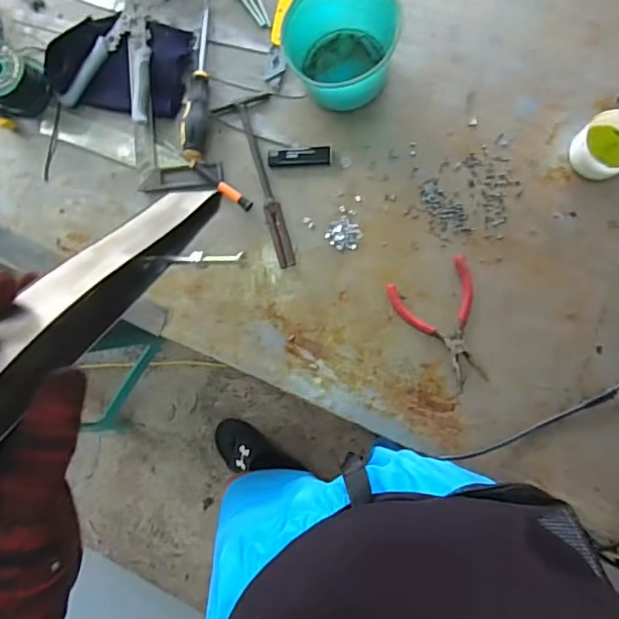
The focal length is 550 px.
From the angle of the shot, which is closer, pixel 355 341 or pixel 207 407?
pixel 355 341

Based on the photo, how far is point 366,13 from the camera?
66.1 cm

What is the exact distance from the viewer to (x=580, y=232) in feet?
2.156

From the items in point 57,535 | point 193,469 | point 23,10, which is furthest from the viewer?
point 193,469

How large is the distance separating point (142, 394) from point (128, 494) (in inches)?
10.72

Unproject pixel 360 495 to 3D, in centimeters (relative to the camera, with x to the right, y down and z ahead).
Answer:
(4.6, 16.9, 50.8)

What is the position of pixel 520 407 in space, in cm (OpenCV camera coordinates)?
(24.7, 11.5, 65.7)

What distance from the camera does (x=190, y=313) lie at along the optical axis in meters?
0.703

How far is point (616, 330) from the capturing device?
64.8 centimetres

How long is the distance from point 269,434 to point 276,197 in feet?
2.933

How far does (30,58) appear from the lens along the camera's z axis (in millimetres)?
716

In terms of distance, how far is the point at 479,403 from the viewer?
2.166 ft

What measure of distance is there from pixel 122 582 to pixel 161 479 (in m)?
0.282

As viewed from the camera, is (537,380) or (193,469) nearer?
(537,380)

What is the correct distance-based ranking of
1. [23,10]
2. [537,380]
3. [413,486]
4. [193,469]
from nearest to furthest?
[413,486] < [537,380] < [23,10] < [193,469]

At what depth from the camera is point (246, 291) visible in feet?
2.284

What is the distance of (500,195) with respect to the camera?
0.666 metres

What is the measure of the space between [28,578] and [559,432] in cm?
59.0

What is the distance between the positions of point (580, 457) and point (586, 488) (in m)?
0.035

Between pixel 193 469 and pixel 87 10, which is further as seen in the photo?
pixel 193 469

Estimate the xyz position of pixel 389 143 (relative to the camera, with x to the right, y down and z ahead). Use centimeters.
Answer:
(10.0, -20.7, 68.1)

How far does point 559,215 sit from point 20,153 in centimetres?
70.6

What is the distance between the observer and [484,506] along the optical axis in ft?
1.476
